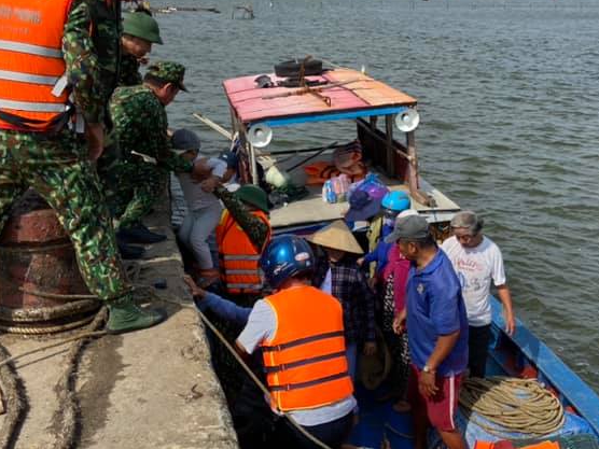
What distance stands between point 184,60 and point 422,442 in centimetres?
2811

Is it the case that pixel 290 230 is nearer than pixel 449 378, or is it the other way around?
pixel 449 378

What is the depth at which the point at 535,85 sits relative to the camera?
24.5m

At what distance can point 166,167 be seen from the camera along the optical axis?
520cm

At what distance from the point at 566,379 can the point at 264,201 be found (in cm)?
285

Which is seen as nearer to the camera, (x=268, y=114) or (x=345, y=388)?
(x=345, y=388)

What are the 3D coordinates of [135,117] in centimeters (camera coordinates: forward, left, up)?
(497, 112, 73)

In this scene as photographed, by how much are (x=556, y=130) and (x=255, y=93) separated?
36.9 feet

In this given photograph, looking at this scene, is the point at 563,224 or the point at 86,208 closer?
the point at 86,208

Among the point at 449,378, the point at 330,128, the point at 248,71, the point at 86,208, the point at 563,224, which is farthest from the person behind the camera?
the point at 248,71

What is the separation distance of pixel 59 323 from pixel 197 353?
2.66ft

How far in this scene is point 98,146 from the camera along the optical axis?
361 centimetres

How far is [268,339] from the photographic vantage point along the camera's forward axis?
11.6 ft

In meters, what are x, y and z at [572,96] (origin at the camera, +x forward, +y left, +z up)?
(22.25, -8.50, 3.99)

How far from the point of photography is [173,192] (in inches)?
516

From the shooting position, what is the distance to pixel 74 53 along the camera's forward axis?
3.19 m

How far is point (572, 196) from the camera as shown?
1294 cm

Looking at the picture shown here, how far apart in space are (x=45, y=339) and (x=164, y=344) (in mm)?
648

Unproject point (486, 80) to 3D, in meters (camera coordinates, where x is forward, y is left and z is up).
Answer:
(25.50, -6.64, 5.13)

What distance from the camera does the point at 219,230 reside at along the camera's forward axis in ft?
18.7

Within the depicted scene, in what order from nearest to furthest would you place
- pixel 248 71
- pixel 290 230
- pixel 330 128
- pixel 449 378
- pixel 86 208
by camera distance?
pixel 86 208, pixel 449 378, pixel 290 230, pixel 330 128, pixel 248 71

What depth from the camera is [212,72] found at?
2756cm

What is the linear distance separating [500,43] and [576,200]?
29.3 m
